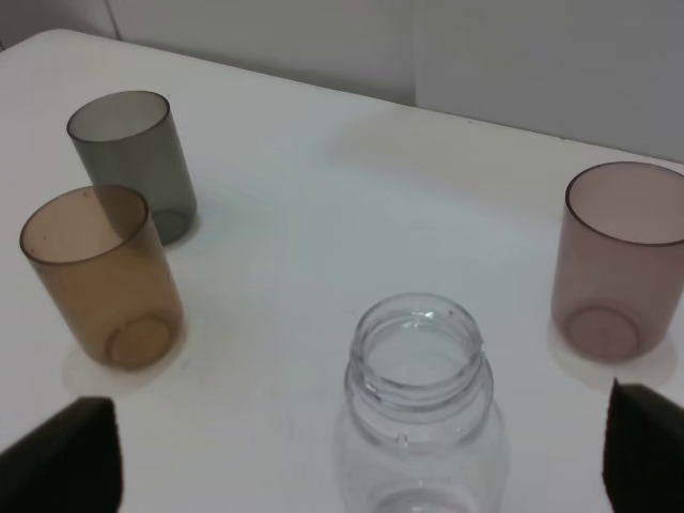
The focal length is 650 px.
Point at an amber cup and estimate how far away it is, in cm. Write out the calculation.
Location: (91, 245)
Edges: (65, 194), (163, 355)
Span in the image = √((163 − 65)² + (355 − 194)²) = 188 px
Real span ≈ 11.2 cm
Distance from the camera = focal length × real span / span in the image = 650 × 11.2 / 188 = 38.7 cm
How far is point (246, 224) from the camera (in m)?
0.497
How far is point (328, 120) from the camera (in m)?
0.605
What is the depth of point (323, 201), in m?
0.514
